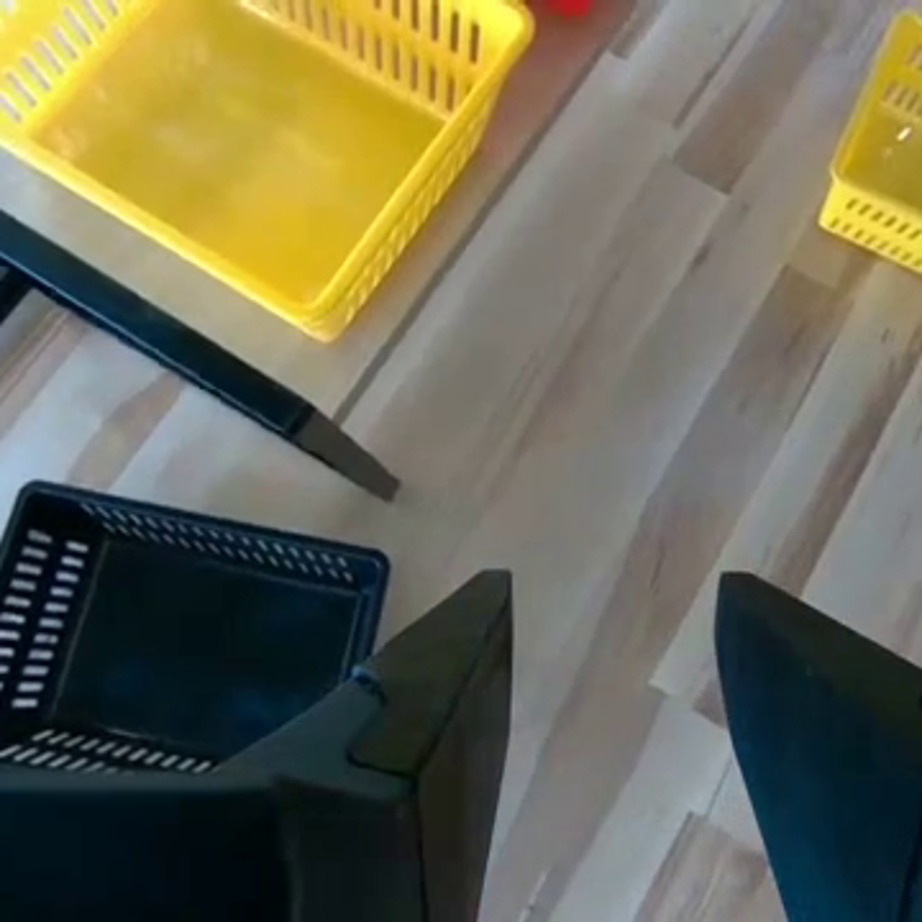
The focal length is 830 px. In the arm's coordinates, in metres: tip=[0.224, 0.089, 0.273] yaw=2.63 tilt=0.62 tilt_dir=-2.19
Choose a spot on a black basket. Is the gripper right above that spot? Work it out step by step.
Black basket: at (175, 626)
Going straight down, the gripper lands at: (532, 671)
Error right in the picture ≈ -0.165 m
Error up in the picture ≈ 0.020 m
Picture right, in the arm's axes = (cos(yaw), sin(yaw)) = (cos(2.63), sin(2.63)) = (-0.872, 0.490)
Picture up, in the arm's axes = (-sin(yaw), cos(yaw)) = (-0.490, -0.872)
Move = error right × picture right + error up × picture up = -0.165 × (-0.872, 0.490) + 0.020 × (-0.490, -0.872) = (0.134, -0.098) m
Target = tip + move = (0.224, 0.089) + (0.134, -0.098) = (0.358, -0.009) m
Length of the move = √(0.134² + (-0.098)²) = 0.166 m
Lined up (within 0.02 m)? 0.166 ≥ 0.02, so no
